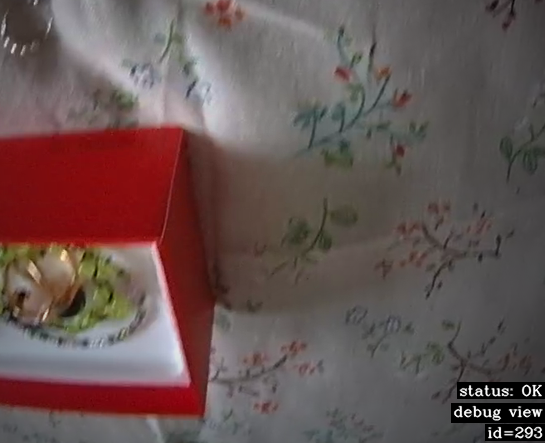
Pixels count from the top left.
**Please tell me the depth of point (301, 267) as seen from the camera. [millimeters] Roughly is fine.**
243 millimetres

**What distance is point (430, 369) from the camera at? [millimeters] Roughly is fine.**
293 millimetres

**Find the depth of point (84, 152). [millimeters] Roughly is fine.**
195 millimetres

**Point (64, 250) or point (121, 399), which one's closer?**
point (64, 250)

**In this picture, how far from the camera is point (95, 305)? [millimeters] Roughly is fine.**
201 millimetres

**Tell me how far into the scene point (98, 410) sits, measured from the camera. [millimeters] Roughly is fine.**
223 millimetres

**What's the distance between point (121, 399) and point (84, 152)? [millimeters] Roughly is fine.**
99 millimetres

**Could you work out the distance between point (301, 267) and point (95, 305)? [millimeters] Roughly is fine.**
83 millimetres

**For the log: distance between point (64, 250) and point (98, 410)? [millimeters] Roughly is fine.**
73 millimetres

